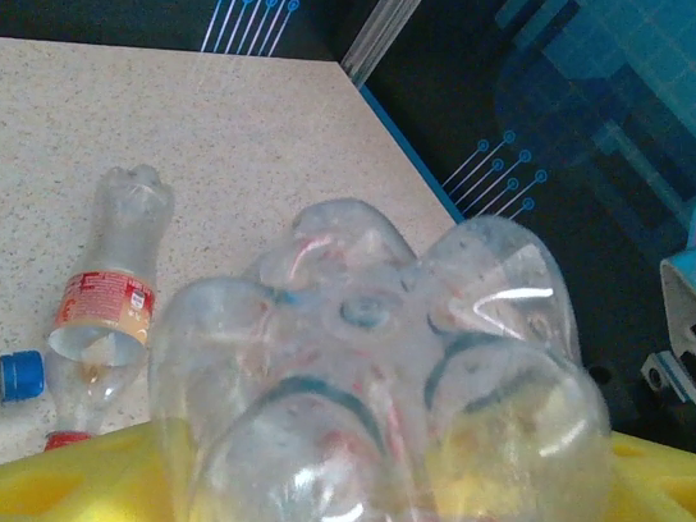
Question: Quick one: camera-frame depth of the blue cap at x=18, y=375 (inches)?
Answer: approx. 12.2 in

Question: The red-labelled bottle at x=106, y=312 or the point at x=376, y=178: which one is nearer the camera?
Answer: the red-labelled bottle at x=106, y=312

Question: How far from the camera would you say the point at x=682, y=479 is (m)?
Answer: approx. 0.067 m

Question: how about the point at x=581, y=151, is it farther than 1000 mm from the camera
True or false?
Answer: false

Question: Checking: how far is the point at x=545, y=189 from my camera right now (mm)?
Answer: approx. 686 mm

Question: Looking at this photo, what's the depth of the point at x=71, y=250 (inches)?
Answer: approx. 16.4 in

